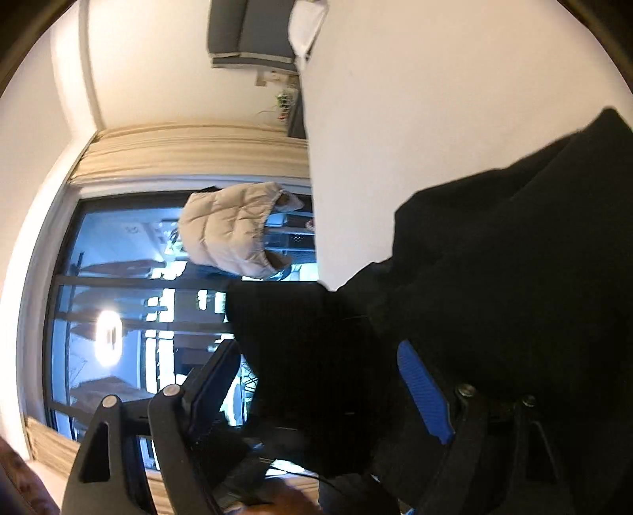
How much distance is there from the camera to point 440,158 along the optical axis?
0.546 ft

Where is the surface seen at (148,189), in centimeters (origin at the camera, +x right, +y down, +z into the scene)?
(-130.9, -66.7, 148.4)

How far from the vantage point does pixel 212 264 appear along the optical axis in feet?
4.229

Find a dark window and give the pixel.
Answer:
(118, 317)

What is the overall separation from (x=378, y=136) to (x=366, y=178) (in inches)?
2.44

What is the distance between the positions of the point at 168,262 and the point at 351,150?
2.698m

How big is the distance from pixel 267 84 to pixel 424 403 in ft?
6.916

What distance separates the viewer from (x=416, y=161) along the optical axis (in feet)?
0.660

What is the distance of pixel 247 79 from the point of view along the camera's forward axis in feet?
4.540

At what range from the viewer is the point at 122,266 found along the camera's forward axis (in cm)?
200.8

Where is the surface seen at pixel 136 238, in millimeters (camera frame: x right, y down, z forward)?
(-1895, -388, 2023)

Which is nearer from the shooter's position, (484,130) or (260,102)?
(484,130)

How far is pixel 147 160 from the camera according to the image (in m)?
1.371

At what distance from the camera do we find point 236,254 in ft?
3.914

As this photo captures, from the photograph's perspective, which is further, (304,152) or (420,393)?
(304,152)

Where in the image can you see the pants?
(514, 277)

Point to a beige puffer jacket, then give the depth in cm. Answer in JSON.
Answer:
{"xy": [234, 234], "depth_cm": 116.0}

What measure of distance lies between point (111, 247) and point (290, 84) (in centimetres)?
250.0

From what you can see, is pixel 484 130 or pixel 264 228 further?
pixel 264 228

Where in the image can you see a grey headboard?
(245, 35)

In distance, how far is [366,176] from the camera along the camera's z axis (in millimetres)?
314
